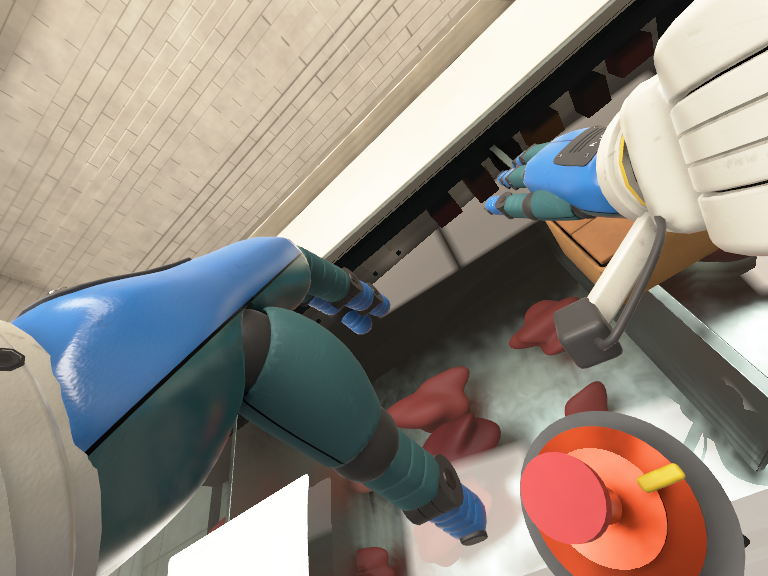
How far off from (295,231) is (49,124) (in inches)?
92.89

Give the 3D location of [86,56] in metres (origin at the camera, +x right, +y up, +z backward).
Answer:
(-1.707, 1.328, -1.969)

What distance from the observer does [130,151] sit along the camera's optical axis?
2.344 meters

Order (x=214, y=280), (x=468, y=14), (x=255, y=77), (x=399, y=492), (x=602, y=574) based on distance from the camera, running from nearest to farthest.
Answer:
(x=214, y=280)
(x=399, y=492)
(x=602, y=574)
(x=468, y=14)
(x=255, y=77)

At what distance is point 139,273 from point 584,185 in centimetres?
20.6

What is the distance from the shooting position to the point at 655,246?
0.129m

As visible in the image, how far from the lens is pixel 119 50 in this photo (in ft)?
6.507

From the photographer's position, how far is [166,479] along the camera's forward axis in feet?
0.183

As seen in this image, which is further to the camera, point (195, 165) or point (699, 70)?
point (195, 165)

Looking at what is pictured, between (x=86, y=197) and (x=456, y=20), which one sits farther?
(x=86, y=197)

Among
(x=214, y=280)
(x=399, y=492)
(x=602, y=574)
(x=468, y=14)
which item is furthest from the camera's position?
(x=468, y=14)

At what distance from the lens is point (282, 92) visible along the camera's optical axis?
2310mm

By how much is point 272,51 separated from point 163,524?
8.745ft

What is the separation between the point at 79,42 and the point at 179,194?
0.969 m

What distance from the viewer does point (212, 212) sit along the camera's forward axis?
2768 millimetres

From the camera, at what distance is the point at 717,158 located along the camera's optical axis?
0.304ft

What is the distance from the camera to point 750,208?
0.290 ft

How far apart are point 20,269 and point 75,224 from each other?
2.191 ft

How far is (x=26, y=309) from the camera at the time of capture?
6.3cm

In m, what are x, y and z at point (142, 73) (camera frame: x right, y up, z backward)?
(-1.461, 1.298, -2.077)

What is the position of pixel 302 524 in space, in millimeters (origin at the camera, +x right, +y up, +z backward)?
(-111, -322, -468)

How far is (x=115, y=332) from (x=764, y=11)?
144 millimetres
